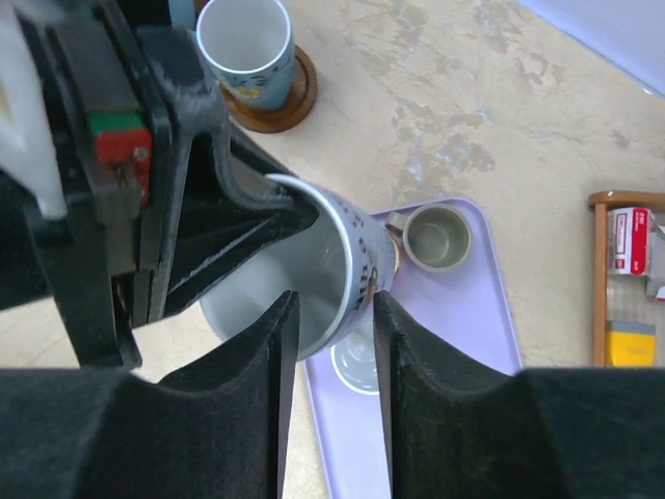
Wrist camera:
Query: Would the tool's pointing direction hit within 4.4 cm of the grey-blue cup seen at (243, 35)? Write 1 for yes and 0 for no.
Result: 0
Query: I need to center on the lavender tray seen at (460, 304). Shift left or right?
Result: right
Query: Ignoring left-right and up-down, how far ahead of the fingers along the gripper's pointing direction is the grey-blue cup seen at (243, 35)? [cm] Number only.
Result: 34.2
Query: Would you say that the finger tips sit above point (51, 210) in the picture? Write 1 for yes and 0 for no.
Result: 0
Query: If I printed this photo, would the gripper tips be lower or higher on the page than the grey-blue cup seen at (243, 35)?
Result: lower
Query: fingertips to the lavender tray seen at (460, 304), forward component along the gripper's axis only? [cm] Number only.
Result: 15.1
